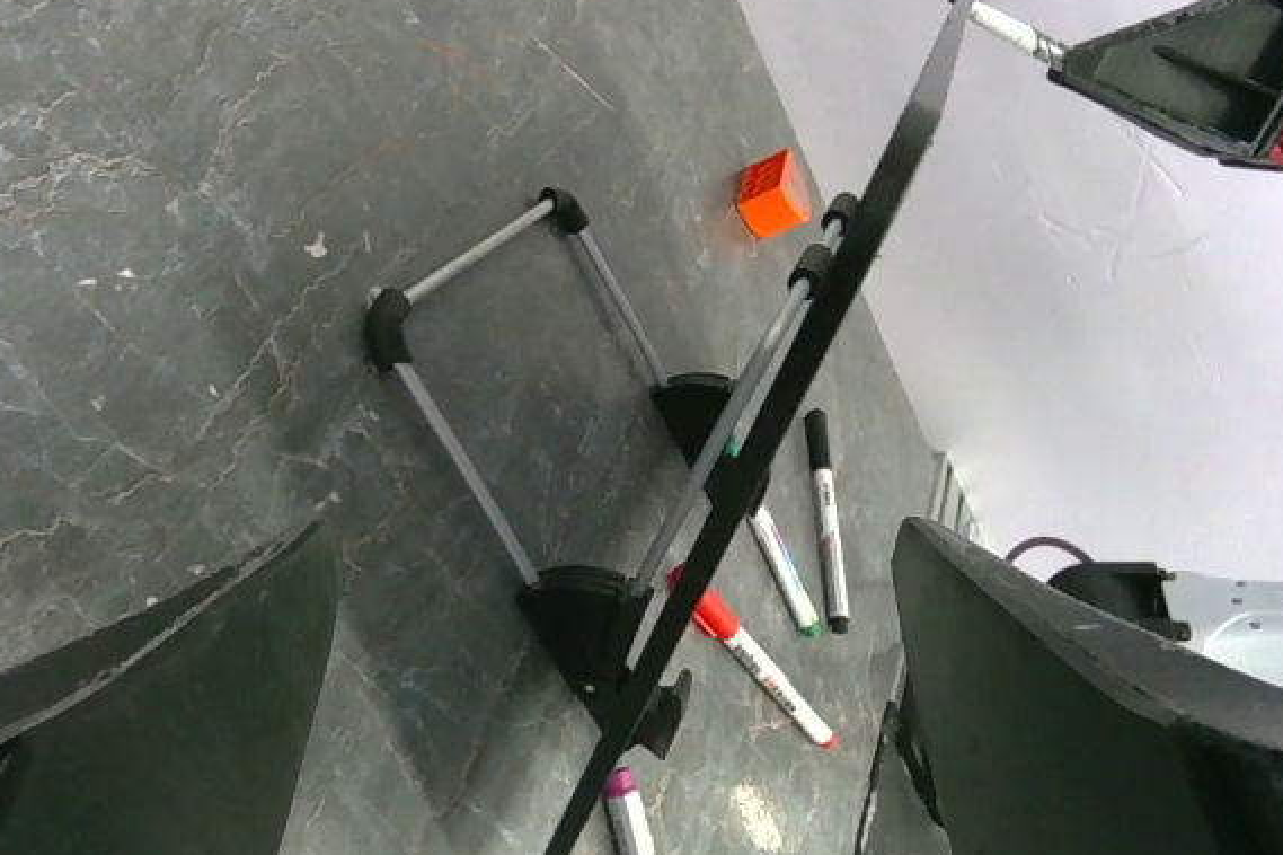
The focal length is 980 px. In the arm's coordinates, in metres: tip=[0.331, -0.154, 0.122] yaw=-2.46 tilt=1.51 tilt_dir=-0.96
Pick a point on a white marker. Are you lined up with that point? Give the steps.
White marker: at (770, 671)
Spot straight below the gripper: (185, 695)
Offset right in the image ~ 0.267 m
Offset up in the image ~ 0.083 m
Image right, in the arm's axes = (cos(yaw), sin(yaw)) = (cos(-2.46), sin(-2.46)) = (-0.777, -0.630)
Image up, in the arm's axes = (-sin(yaw), cos(yaw)) = (0.630, -0.777)
Move = offset right * image right + offset up * image up = 0.267 * (-0.777, -0.630) + 0.083 * (0.630, -0.777) = (-0.155, -0.233) m
New position = tip + move = (0.331, -0.154) + (-0.155, -0.233) = (0.176, -0.387) m
Length of the move = sqrt((-0.155)**2 + (-0.233)**2) = 0.280 m
Lined up (within 0.02 m)? 0.280 >= 0.02, so no
